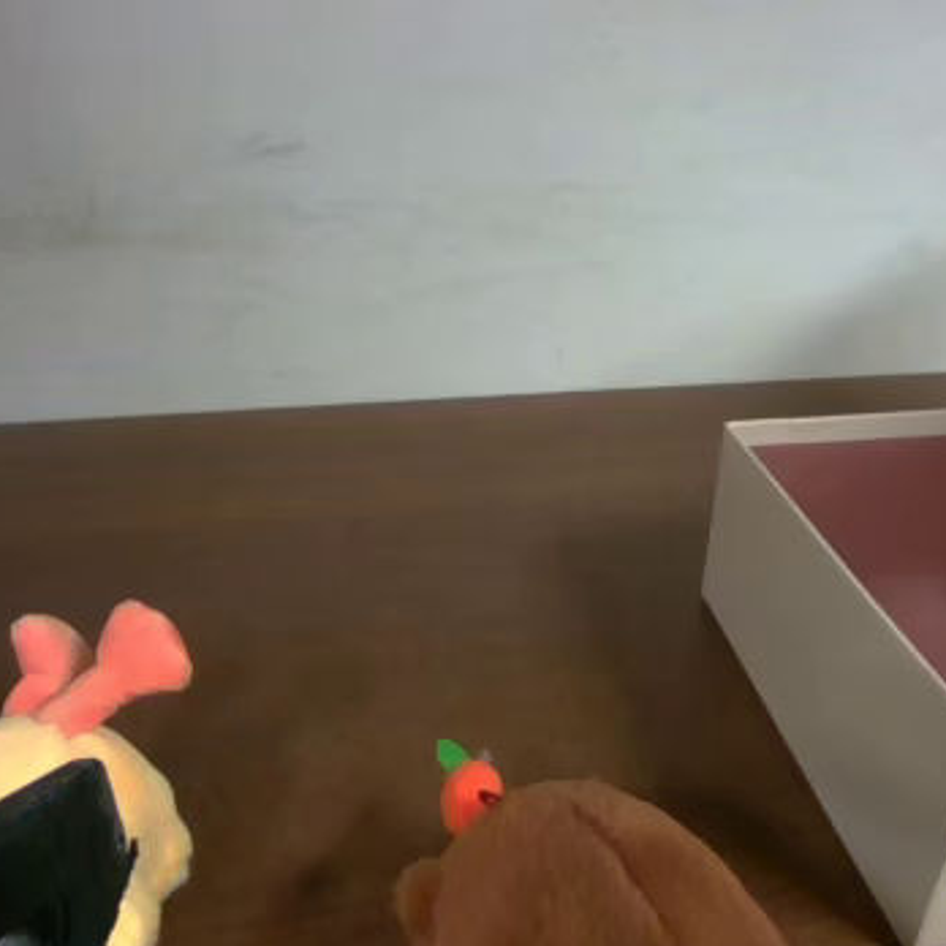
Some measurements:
In the camera on the hand, the brown plush is how much up or down from the gripper center line in cm? Format: JSON Count down as positive.
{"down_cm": 8.7}

lateral offset of the brown plush from the gripper fingers in cm? Format: JSON Count left as positive.
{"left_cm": -0.6}

How far must the end effector move forward until its tips are level with the brown plush in cm? Format: JSON
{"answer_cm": 6.0}

